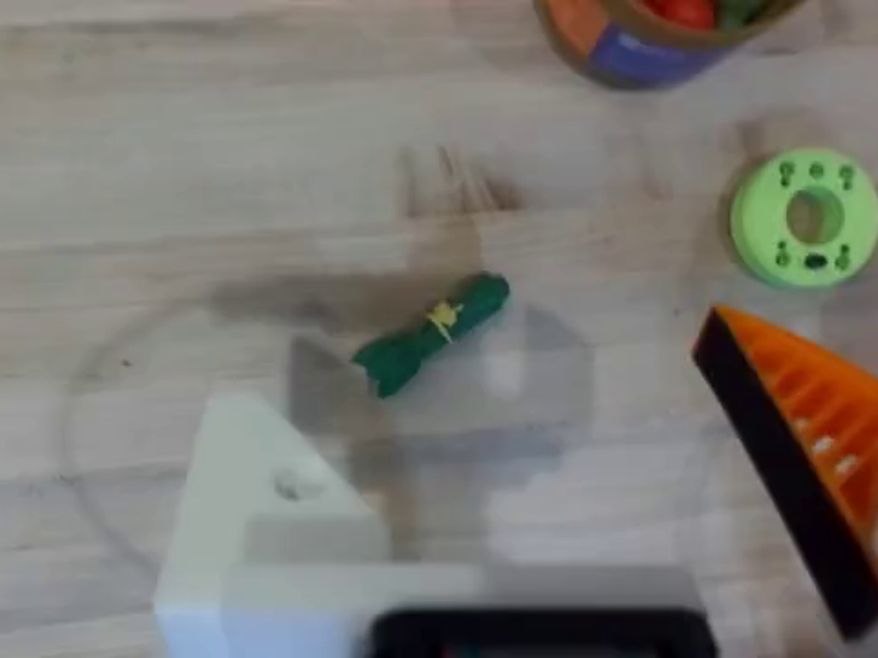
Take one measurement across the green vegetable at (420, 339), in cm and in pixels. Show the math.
Real size ~ 10.6 cm
Edge pixels: (368, 376), (507, 281)
Size in the image = sqrt((507 - 368)**2 + (376 - 281)**2) = 168 px
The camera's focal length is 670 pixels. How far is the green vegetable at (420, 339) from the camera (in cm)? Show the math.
Distance = focal length * real size / size in the image = 670 * 10.6 / 168 = 42.3 cm
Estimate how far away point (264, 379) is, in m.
0.413
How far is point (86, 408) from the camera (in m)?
0.404
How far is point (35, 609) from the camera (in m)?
0.390
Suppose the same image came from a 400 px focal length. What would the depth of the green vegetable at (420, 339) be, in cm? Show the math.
Distance = focal length * real size / size in the image = 400 * 10.6 / 168 = 25.2 cm
